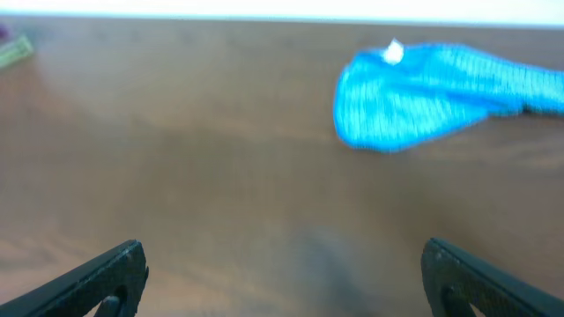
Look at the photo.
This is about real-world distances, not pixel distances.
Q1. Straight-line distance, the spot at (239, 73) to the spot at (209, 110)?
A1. 9.2 cm

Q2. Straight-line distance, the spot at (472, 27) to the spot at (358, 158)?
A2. 39.1 cm

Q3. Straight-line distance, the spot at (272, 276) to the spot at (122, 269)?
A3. 16.3 cm

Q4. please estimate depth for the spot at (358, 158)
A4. 30.5 cm

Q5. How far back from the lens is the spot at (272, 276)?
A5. 22.7 cm

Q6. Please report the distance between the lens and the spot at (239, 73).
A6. 43.0 cm

